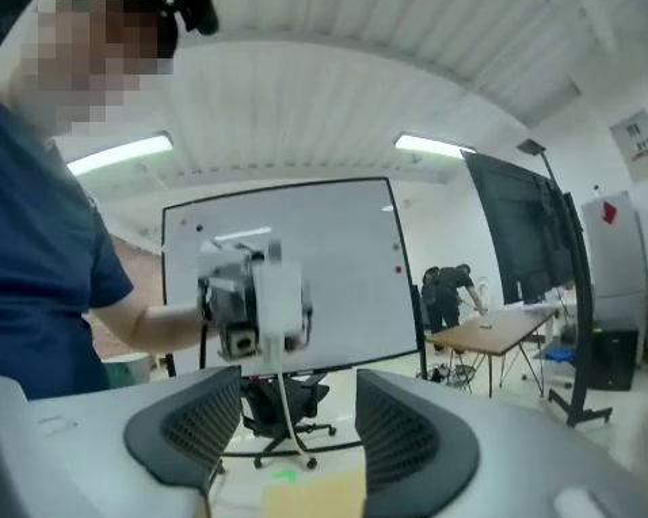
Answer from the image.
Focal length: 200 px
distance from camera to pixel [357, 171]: 2939 mm
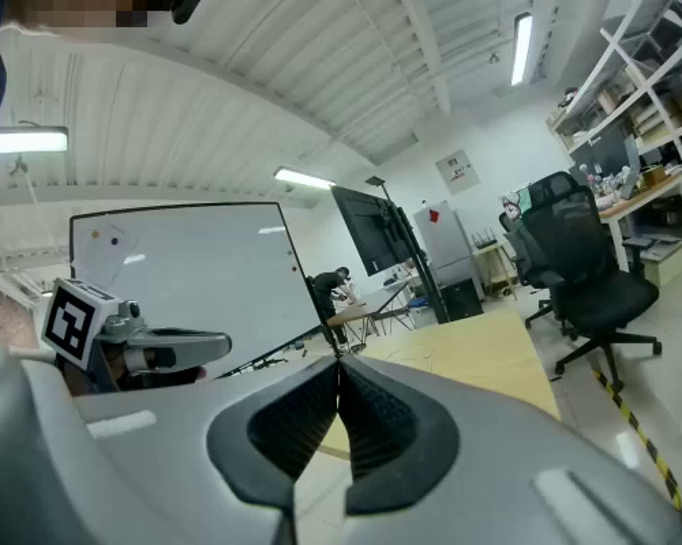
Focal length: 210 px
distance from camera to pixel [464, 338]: 595 mm
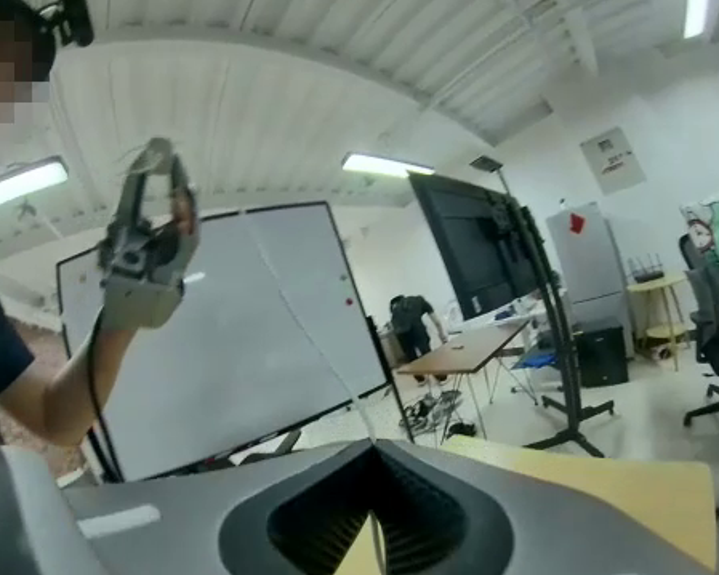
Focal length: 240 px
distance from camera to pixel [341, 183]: 3088 mm
